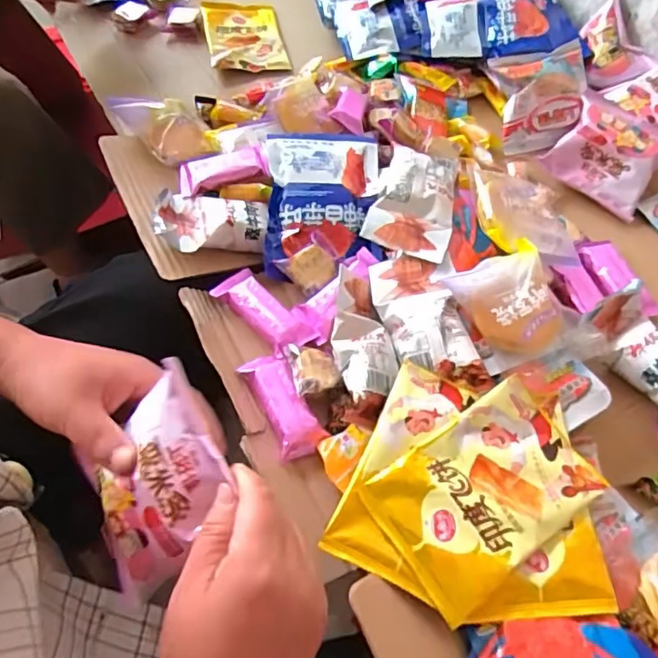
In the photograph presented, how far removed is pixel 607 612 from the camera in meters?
0.387

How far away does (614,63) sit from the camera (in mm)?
645

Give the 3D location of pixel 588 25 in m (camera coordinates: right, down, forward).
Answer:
(0.328, -0.385, 0.676)

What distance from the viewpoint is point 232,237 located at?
535 mm

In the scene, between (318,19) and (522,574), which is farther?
(318,19)

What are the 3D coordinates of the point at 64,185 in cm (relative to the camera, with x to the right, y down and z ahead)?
(-37.3, -20.3, 77.4)

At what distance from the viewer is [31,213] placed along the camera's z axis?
0.803 meters

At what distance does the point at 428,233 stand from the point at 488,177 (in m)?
0.103

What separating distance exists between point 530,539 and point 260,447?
203 mm

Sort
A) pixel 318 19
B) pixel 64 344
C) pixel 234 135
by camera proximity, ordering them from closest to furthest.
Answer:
pixel 64 344, pixel 234 135, pixel 318 19

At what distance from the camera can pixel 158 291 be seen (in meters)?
0.500

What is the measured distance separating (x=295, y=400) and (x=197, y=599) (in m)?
0.185

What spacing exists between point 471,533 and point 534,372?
0.451 ft

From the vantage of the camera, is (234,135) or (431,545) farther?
(234,135)

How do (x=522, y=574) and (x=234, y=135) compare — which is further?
(x=234, y=135)

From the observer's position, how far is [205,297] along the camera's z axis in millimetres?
516

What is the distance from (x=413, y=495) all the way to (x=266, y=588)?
0.154 metres

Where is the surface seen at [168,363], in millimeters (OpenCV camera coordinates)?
(-100, 21, 349)

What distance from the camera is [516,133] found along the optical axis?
0.643 meters

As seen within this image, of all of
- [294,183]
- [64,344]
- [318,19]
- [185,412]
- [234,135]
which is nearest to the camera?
[185,412]

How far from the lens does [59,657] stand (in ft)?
1.093

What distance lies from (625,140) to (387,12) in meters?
0.348

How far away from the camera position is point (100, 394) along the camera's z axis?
365 mm
